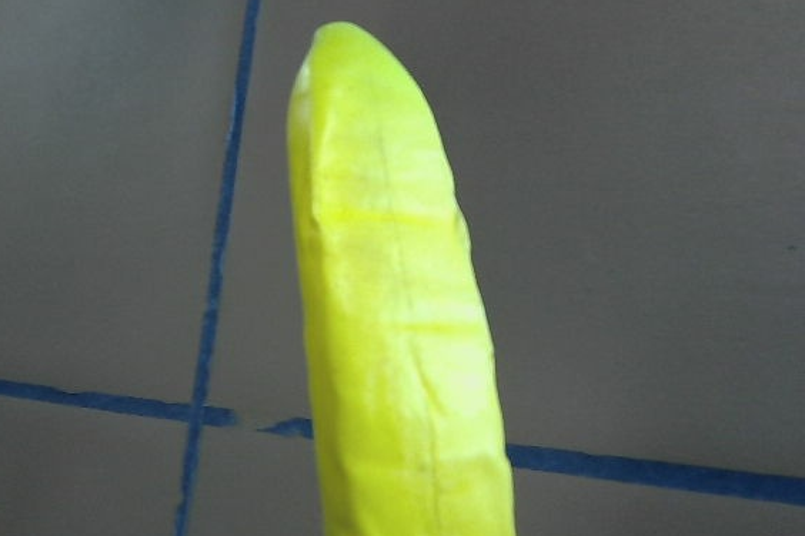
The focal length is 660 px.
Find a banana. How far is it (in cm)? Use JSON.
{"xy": [413, 466], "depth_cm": 10.9}
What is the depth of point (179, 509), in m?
0.353
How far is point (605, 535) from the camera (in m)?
0.268
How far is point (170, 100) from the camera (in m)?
0.429
